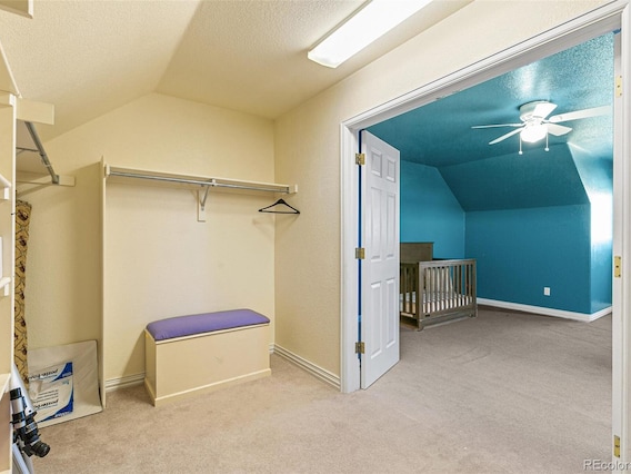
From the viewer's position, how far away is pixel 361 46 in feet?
6.62

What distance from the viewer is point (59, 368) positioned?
2269mm

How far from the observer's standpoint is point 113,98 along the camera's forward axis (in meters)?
2.33

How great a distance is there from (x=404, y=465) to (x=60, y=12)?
8.47ft

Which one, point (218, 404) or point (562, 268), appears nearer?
point (218, 404)

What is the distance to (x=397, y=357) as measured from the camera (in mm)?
3208

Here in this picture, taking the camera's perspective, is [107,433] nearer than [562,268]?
Yes

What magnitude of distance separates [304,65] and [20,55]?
5.27 ft

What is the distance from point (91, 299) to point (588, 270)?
626cm

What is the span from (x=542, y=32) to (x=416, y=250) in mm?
4182

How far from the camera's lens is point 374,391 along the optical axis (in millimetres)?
2576

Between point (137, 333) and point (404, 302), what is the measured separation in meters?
3.35

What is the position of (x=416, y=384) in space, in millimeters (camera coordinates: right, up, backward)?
(815, -1203, -2721)

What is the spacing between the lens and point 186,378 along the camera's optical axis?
7.85 ft

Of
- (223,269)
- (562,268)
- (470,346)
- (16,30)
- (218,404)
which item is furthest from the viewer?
(562,268)

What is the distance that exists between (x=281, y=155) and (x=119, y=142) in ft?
4.72

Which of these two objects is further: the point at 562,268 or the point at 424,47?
the point at 562,268

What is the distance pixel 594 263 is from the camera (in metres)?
5.08

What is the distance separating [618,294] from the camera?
1330 mm

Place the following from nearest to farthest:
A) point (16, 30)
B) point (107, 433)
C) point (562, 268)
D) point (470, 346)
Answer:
point (16, 30) → point (107, 433) → point (470, 346) → point (562, 268)

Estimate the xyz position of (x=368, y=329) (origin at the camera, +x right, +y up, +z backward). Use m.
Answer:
(0.41, -0.74, -2.62)

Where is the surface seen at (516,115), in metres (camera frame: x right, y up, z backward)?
(2.09, 1.27, -3.54)

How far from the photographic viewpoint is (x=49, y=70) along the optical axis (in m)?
1.49
